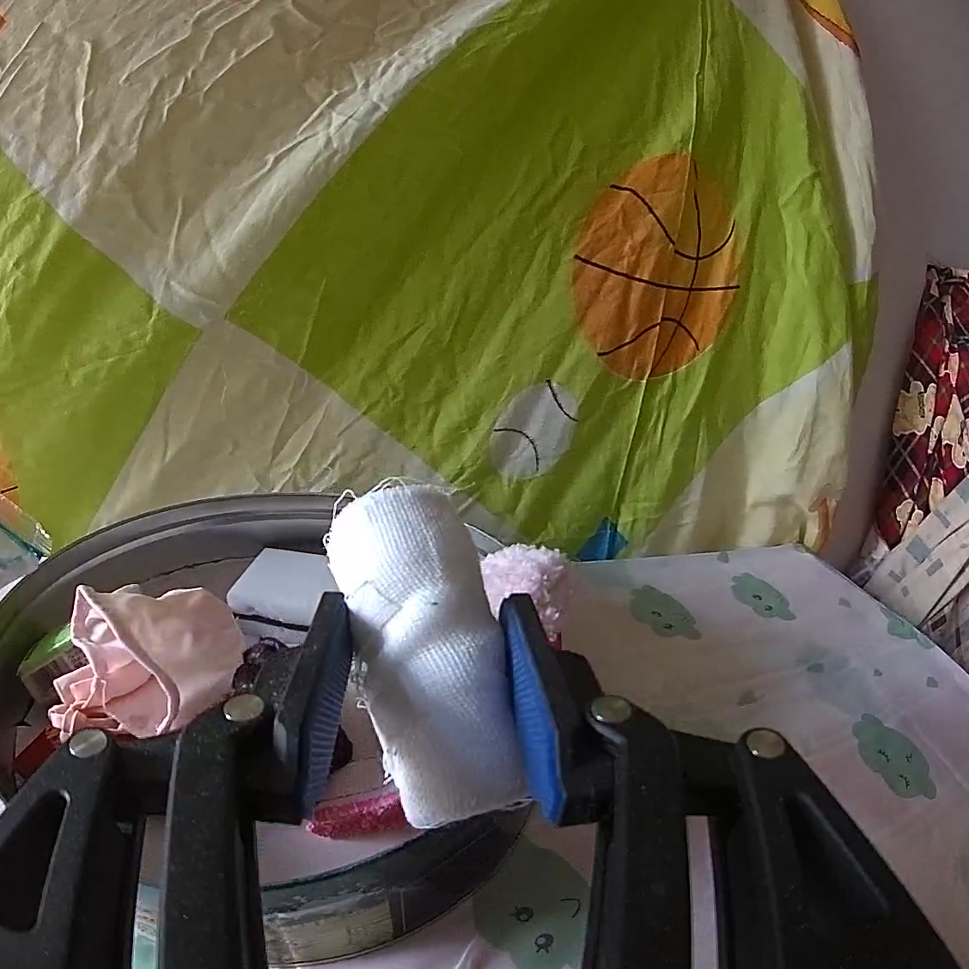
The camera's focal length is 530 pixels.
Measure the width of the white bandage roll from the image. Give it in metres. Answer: 0.032
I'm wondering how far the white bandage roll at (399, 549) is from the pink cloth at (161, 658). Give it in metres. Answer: 0.121
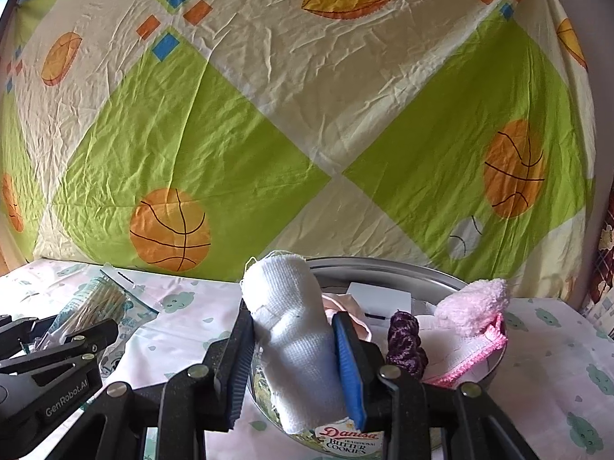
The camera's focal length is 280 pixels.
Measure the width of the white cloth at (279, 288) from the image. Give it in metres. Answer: 0.030
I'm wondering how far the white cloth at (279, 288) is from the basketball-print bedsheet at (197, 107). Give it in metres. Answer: 0.325
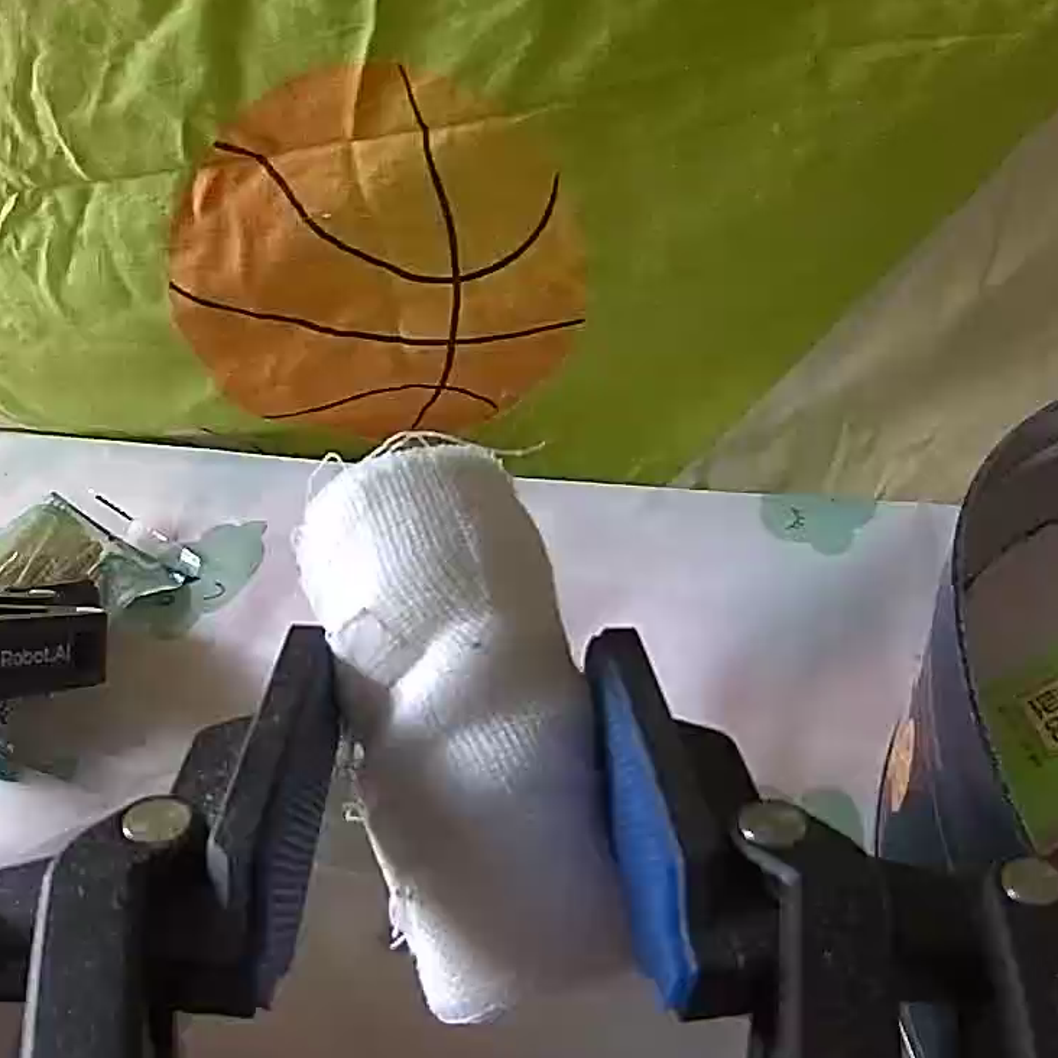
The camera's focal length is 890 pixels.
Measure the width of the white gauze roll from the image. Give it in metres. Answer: 0.030
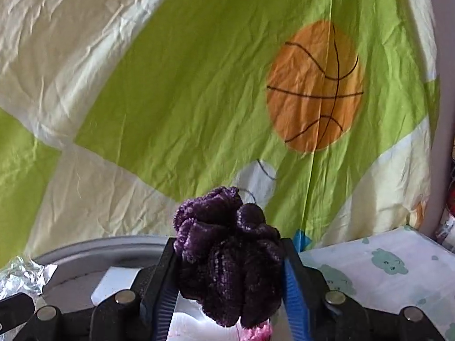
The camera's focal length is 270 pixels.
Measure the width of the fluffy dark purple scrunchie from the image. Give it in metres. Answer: 0.041
